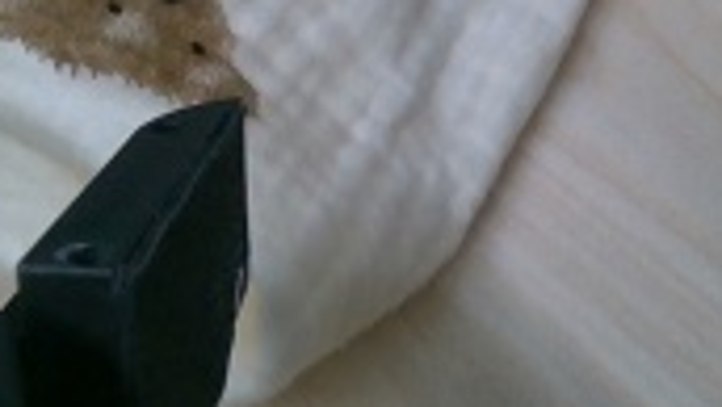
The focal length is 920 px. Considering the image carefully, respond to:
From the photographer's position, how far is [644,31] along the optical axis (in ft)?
0.563

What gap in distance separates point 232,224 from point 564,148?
0.087 meters

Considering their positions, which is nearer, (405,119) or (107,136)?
(107,136)

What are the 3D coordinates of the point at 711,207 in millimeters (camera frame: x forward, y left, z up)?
(154, -60, -1)

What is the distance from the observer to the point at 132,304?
0.068m

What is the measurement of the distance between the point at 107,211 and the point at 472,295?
0.088m

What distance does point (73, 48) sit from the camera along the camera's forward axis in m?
0.147

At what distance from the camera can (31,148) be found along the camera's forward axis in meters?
0.150

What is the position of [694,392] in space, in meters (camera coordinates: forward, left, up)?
(0.141, -0.052, -0.029)

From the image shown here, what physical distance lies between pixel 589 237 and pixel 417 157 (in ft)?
0.106

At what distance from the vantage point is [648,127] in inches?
6.38

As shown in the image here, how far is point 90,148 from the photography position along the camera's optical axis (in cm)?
13.7

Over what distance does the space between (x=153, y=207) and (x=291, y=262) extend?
0.061 m

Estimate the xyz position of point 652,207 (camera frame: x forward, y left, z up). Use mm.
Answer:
(156, -51, -1)

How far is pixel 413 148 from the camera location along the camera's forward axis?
0.515ft

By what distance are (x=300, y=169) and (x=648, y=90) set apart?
0.068 m

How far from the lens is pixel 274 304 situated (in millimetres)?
138

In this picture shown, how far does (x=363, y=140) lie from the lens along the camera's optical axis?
15.2cm
